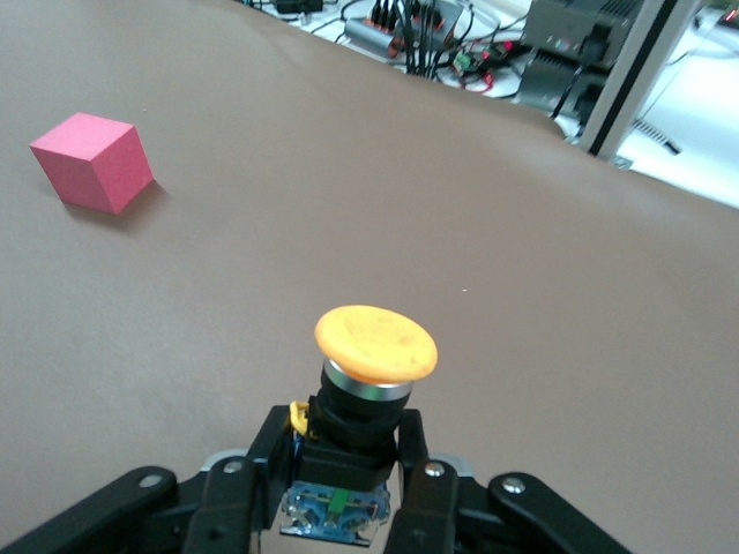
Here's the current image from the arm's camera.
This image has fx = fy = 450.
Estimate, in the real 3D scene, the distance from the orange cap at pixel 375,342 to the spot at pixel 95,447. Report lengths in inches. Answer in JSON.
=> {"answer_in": 9.5}
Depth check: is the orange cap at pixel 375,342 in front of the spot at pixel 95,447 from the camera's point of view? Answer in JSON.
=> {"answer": true}
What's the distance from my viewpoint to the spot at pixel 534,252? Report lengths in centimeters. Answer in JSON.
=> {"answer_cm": 40.9}
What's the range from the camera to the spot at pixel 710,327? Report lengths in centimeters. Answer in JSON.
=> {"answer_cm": 36.5}
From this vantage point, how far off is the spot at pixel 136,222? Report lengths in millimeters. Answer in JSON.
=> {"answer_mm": 402}
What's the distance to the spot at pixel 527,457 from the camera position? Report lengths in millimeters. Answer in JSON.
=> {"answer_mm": 286}
